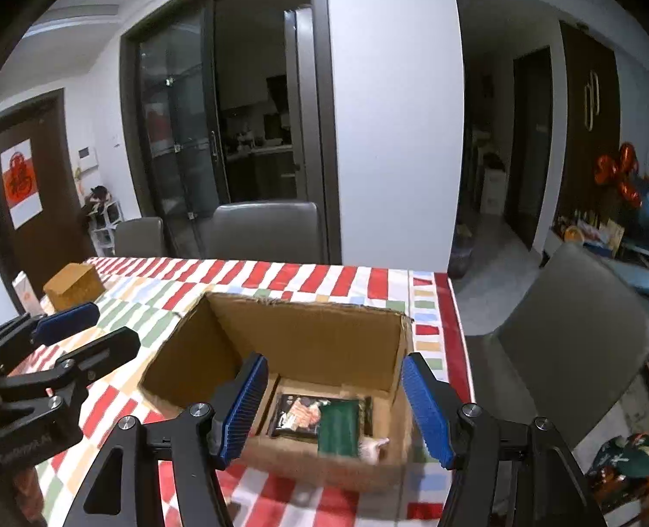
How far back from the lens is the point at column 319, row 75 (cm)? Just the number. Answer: 102.1
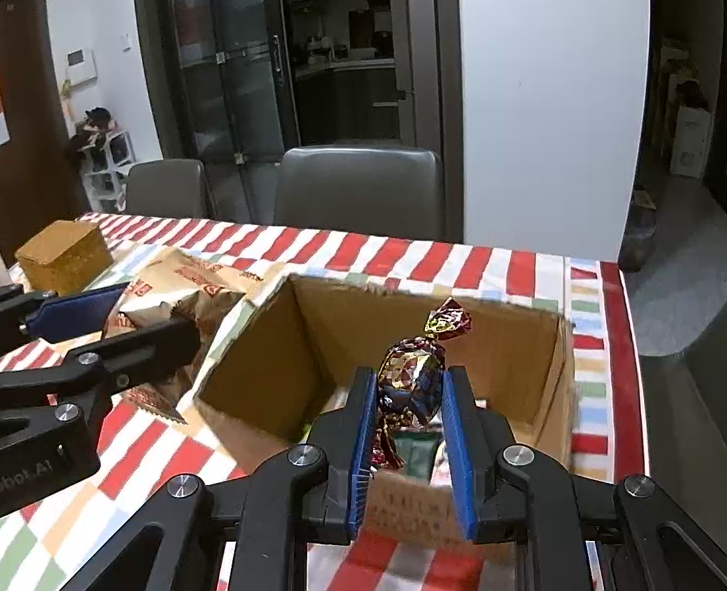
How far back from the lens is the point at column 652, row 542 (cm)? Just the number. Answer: 4.6
